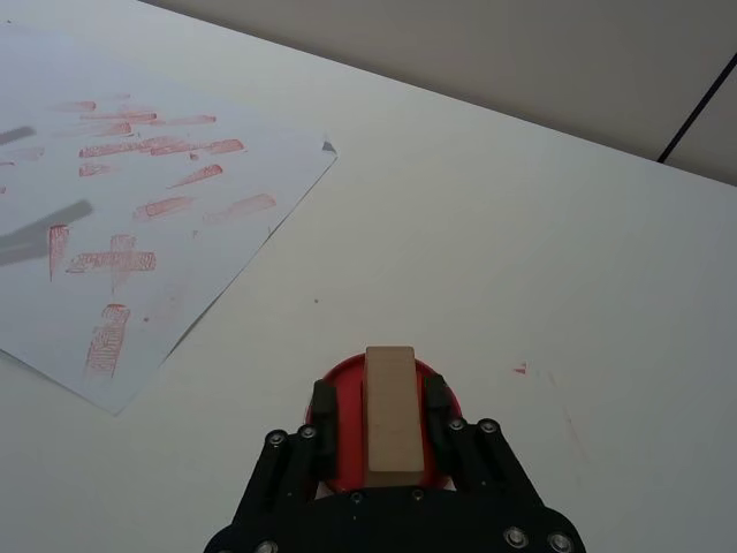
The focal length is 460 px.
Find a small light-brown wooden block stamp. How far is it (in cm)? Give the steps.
Location: (392, 381)
Edges: (367, 416), (419, 415)
Apparent span = √((419 − 367)² + (416 − 415)²) = 52 px
Real span ≈ 1.8 cm
Distance from the camera = focal length × real span / apparent span = 460 × 1.8 / 52 = 15.9 cm
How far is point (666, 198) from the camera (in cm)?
30.2
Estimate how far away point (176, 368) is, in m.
0.200
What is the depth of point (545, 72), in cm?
32.1
